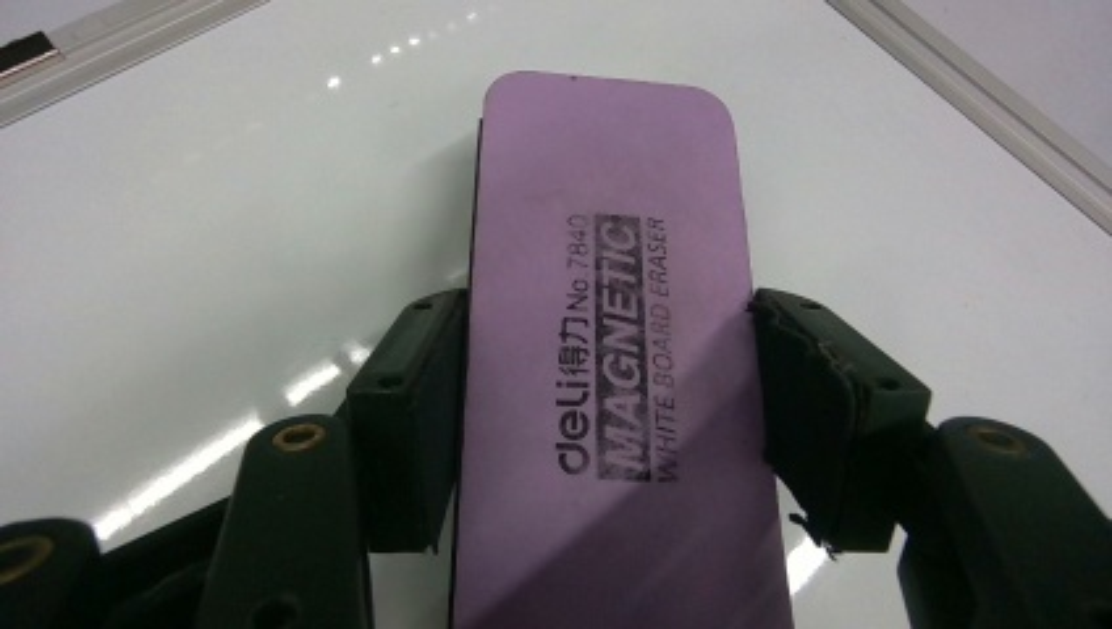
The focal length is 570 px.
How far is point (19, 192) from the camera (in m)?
0.126
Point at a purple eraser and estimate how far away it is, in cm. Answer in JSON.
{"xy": [620, 530], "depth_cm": 7.7}
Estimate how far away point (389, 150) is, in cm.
13.8
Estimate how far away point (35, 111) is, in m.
0.132
